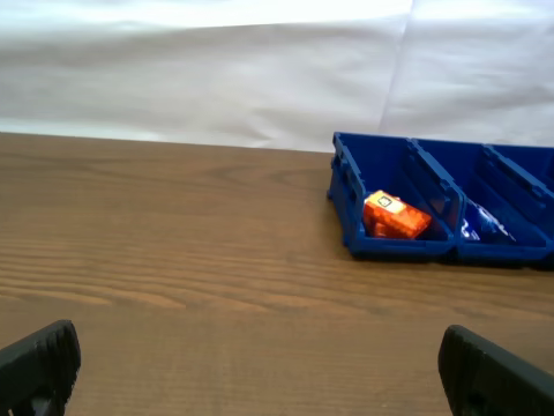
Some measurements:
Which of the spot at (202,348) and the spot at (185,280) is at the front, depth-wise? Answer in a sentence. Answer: Between the spot at (202,348) and the spot at (185,280), the one that comes first in depth is the spot at (202,348).
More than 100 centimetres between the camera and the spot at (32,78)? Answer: No
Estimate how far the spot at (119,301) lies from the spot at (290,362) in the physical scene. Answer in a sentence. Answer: The straight-line distance between the spot at (290,362) and the spot at (119,301) is 15.2 centimetres.
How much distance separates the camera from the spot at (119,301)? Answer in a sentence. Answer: The distance from the camera to the spot at (119,301) is 31.2 centimetres.
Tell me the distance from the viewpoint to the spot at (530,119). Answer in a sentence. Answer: In this image, the depth of the spot at (530,119) is roughly 59.9 centimetres.
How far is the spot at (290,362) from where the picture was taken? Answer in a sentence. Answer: The depth of the spot at (290,362) is 28.2 centimetres.
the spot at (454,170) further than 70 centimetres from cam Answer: No
